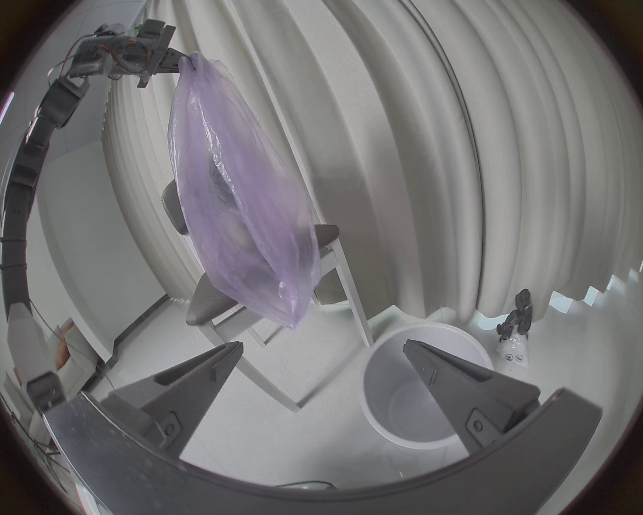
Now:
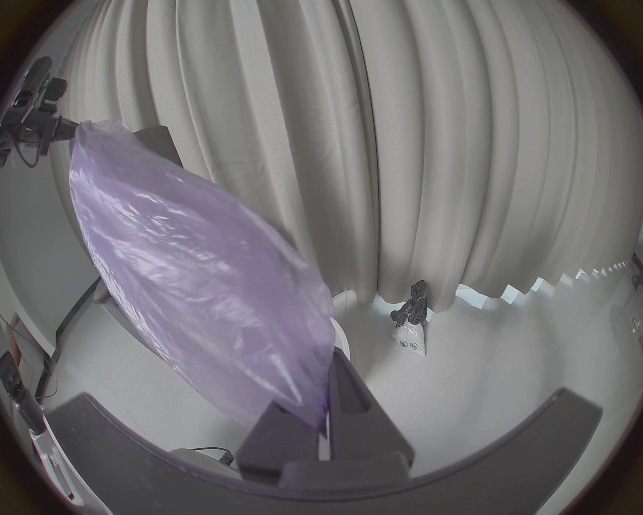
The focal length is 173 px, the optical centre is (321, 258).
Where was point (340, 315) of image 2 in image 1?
hidden
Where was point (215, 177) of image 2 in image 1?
[316, 196]
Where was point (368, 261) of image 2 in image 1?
[475, 273]
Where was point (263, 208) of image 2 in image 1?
[362, 226]
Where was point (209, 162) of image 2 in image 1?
[310, 180]
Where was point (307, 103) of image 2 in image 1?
[407, 118]
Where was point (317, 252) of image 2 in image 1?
[422, 267]
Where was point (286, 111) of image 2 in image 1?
[393, 126]
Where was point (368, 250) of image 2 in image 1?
[477, 262]
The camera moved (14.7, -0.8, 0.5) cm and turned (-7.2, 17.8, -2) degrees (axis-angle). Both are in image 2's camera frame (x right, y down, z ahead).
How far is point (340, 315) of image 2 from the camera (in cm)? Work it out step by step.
Same point in image 1: hidden, so can't triangulate
Estimated depth ≈ 61.6 cm
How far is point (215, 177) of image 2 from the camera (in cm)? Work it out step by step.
Same point in image 1: (316, 196)
Lens distortion: too large to triangulate
Estimated depth ≈ 39.6 cm
